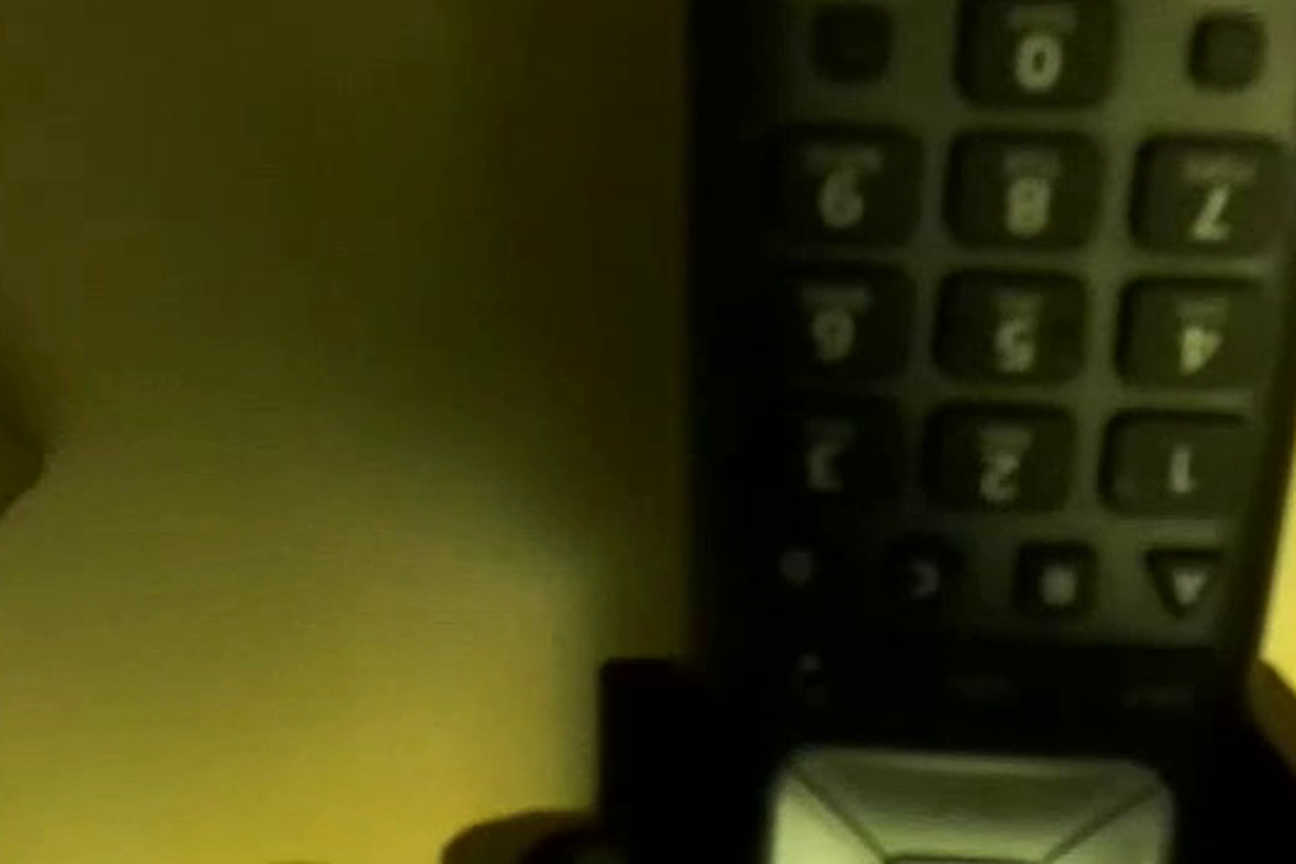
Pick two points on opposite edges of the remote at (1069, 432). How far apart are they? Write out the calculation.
Actual span ≈ 4.3 cm
Edges: (694, 432), (1294, 432)
Span in pixels = 1294 − 694 = 600 px
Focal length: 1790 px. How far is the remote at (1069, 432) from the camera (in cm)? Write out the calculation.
Distance from the camera = focal length × actual span ÷ span in pixels = 1790 × 4.3 ÷ 600 = 12.8 cm
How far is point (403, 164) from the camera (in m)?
0.185
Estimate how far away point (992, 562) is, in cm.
13.3
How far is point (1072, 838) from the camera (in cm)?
14.0
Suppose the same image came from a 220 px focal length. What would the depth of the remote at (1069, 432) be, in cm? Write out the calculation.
Distance from the camera = focal length × actual span ÷ span in pixels = 220 × 4.3 ÷ 600 = 1.6 cm
